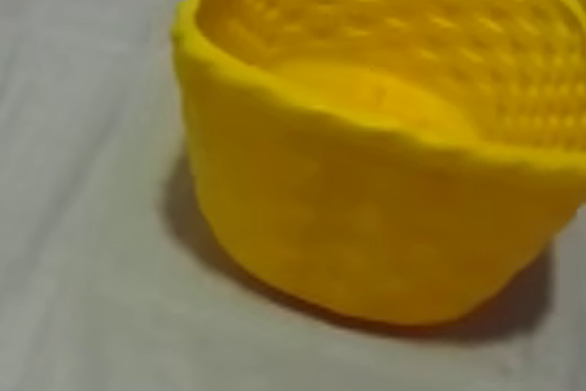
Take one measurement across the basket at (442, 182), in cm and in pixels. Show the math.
Physical size ≈ 16.0 cm
Opposite edges: (175, 19), (584, 201)
Apparent size = √((584 − 175)² + (201 − 19)²) = 448 px
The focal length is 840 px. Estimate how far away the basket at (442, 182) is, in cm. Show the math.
Distance from the camera = focal length × physical size / apparent size = 840 × 16.0 / 448 = 30.0 cm
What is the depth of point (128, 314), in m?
0.334
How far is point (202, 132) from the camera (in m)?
0.308
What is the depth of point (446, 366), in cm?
34.6
